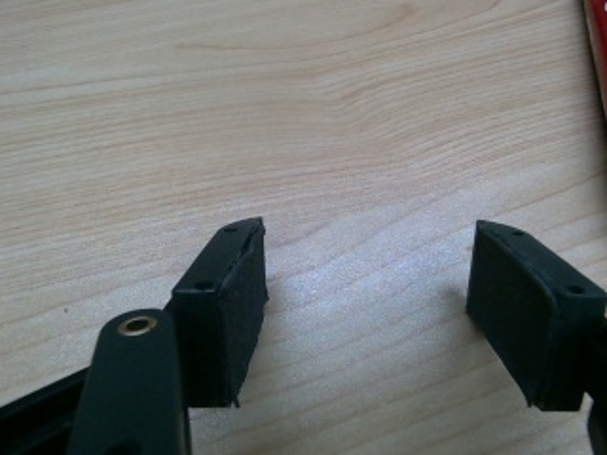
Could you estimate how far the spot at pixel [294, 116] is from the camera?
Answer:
5.6 in
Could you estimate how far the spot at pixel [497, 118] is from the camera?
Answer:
5.5 in
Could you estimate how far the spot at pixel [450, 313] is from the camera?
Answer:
4.1 in
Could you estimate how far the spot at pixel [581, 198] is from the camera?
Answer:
4.8 in
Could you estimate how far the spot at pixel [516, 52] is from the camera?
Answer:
6.1 in
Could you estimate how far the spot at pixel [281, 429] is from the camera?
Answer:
3.7 in
